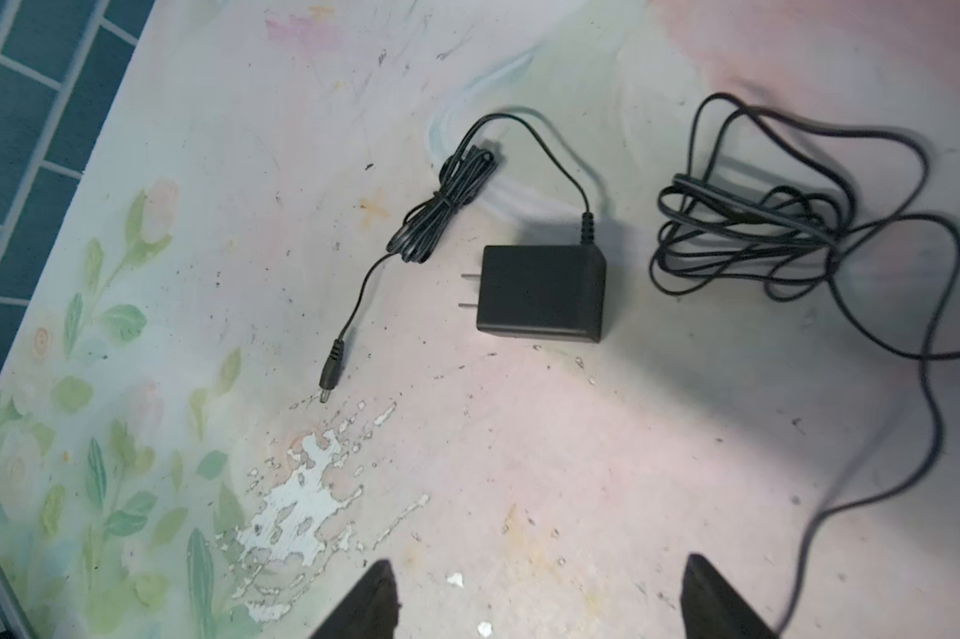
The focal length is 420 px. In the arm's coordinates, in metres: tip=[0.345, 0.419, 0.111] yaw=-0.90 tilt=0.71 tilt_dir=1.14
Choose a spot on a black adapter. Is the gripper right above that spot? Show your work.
Black adapter: at (542, 293)
Where the gripper would land: (608, 500)
Offset right in the picture ≈ -0.018 m
Offset up in the picture ≈ 0.078 m
Picture right, in the arm's axes = (cos(yaw), sin(yaw)) = (cos(-0.90), sin(-0.90)) = (0.622, -0.783)
Picture up, in the arm's axes = (-sin(yaw), cos(yaw)) = (0.783, 0.622)
Move = offset right · picture right + offset up · picture up = -0.018 · (0.622, -0.783) + 0.078 · (0.783, 0.622) = (0.050, 0.063) m
New position = tip + move = (0.345, 0.419) + (0.050, 0.063) = (0.395, 0.482) m
Distance to move = √(0.050² + 0.063²) = 0.080 m
Lined up (within 0.02 m)? 0.080 ≥ 0.02, so no
